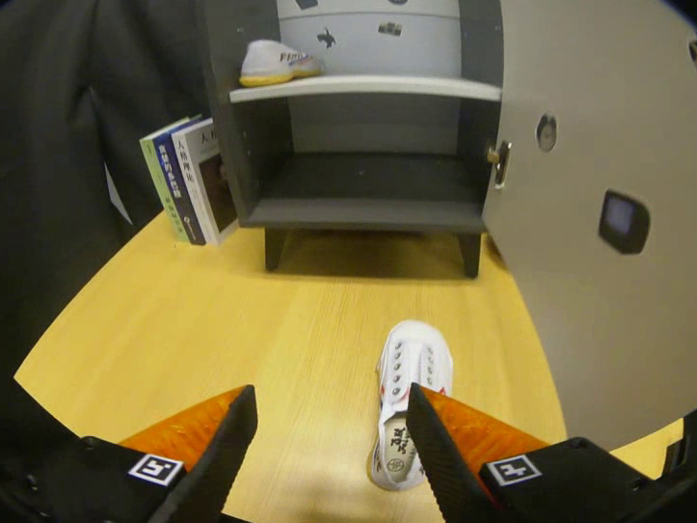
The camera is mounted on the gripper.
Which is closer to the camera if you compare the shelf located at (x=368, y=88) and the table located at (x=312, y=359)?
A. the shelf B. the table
A
